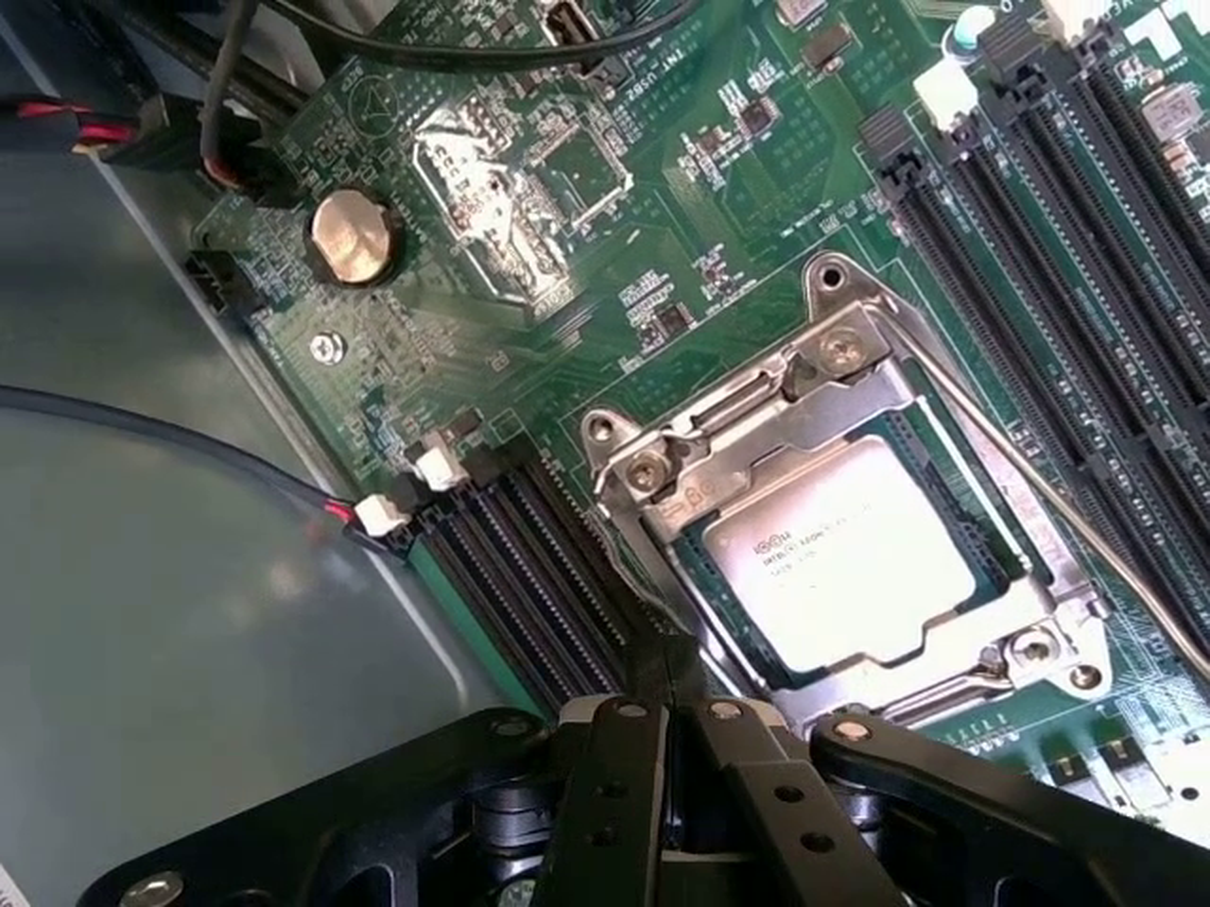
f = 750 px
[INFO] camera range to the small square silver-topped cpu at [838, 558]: 14.9 cm
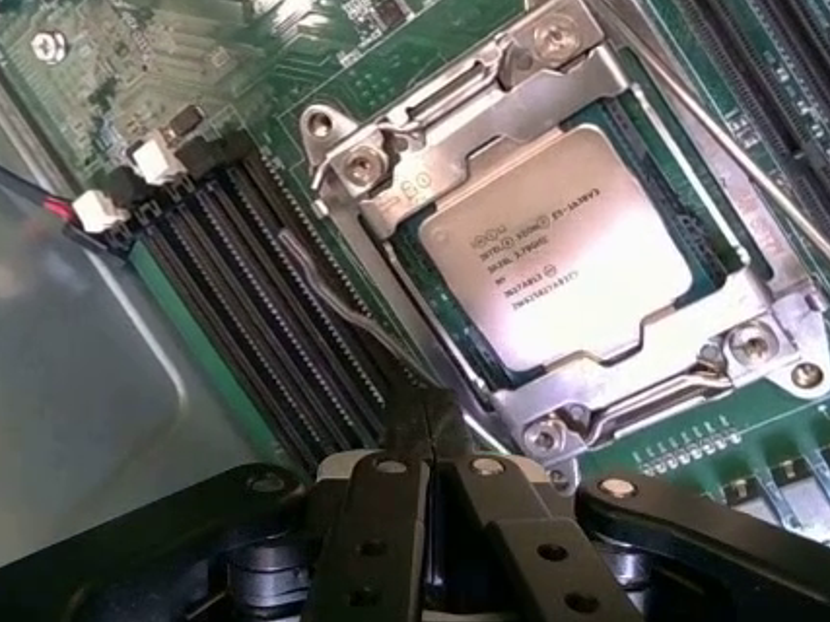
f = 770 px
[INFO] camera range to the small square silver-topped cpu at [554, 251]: 15.1 cm
